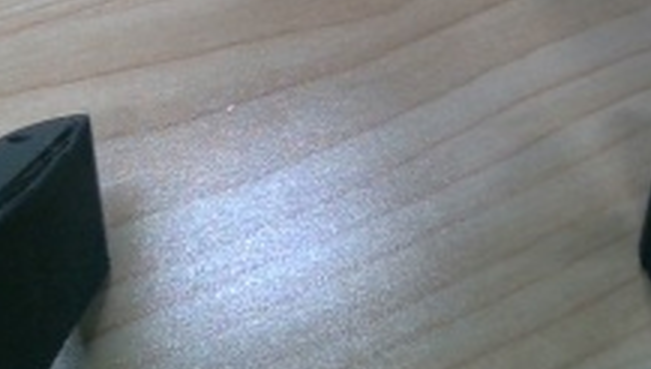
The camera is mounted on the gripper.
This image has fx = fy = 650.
Prompt: Could you estimate how far the surface at <49, 82> is from the camera?
Response: 11.2 centimeters.

Prompt: Measure how far the surface at <49, 82> and the surface at <316, 19> are from each other.
Response: 4.8 centimeters.

Prompt: Out of the surface at <316, 19> and the surface at <142, 358>, which is closer in?
Response: The surface at <142, 358>.

